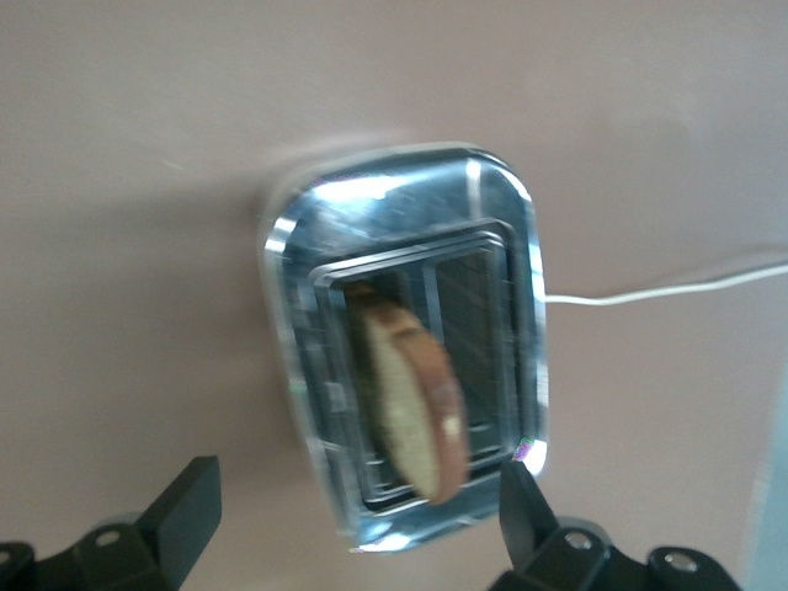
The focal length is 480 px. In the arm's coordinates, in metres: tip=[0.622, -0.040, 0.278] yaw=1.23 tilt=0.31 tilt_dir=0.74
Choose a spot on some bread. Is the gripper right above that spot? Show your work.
Bread: pixel (416, 405)
Going straight down, the gripper lands at: (323, 361)
Gap right in the picture ≈ 0.039 m
Gap up in the picture ≈ -0.012 m
Picture right, in the arm's axes = (cos(yaw), sin(yaw)) = (cos(1.23), sin(1.23)) = (0.334, 0.942)
Picture up, in the arm's axes = (-sin(yaw), cos(yaw)) = (-0.942, 0.334)
Move = gap right * picture right + gap up * picture up = 0.039 * (0.334, 0.942) + (-0.012) * (-0.942, 0.334) = (0.024, 0.033) m
New position = tip + move = (0.622, -0.040) + (0.024, 0.033) = (0.646, -0.007) m
Distance to move = sqrt(0.024^2 + 0.033^2) = 0.041 m
Lined up (within 0.02 m)? 0.041 >= 0.02, so no
